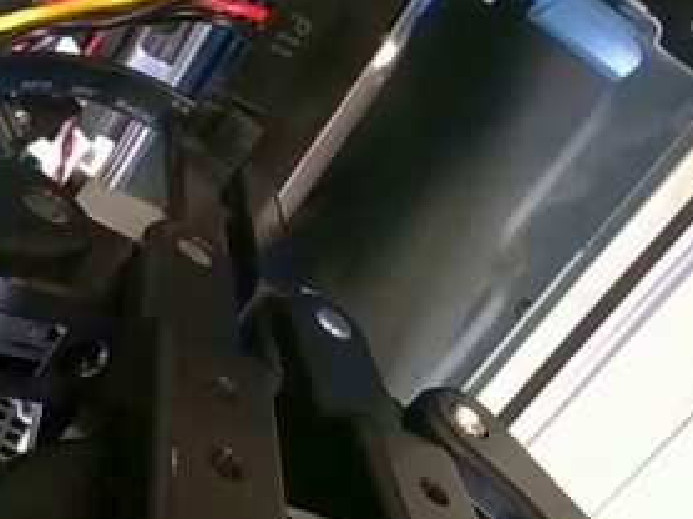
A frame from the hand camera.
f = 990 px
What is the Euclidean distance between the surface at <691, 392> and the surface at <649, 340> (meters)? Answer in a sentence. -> The 3D distance between the surface at <691, 392> and the surface at <649, 340> comes to 0.027m.
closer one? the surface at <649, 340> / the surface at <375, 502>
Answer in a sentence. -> Between the surface at <649, 340> and the surface at <375, 502>, the one that comes first in depth is the surface at <375, 502>.
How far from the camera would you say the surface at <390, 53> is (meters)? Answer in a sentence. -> Relative to the camera, the surface at <390, 53> sits at a depth of 0.158m.
